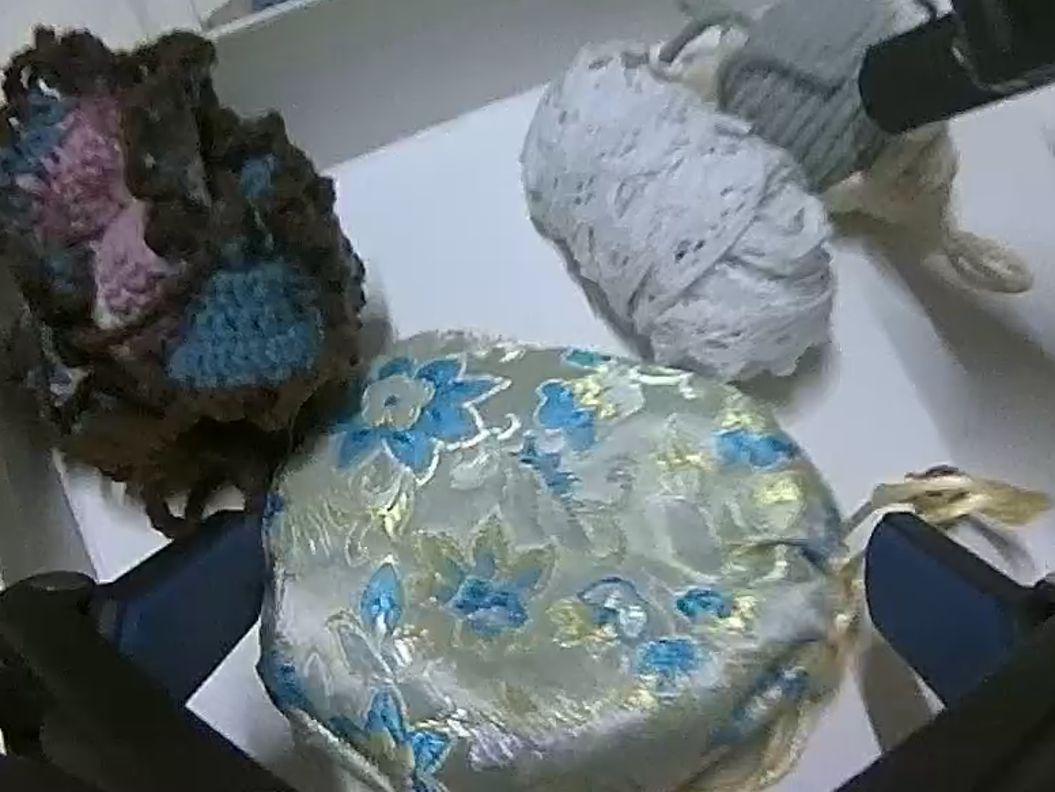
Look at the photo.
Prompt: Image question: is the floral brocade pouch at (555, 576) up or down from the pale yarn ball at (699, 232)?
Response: down

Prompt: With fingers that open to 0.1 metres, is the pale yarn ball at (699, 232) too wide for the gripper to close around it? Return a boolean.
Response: false

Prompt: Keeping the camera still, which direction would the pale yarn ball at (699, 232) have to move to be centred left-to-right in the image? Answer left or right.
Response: left

